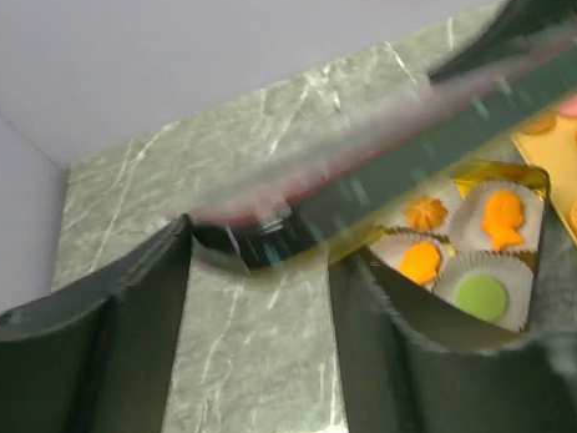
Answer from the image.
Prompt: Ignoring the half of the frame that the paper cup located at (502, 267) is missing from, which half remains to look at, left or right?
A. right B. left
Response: A. right

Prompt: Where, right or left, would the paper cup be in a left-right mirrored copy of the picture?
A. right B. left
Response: B. left

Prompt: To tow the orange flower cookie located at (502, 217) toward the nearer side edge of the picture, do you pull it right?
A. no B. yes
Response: B. yes

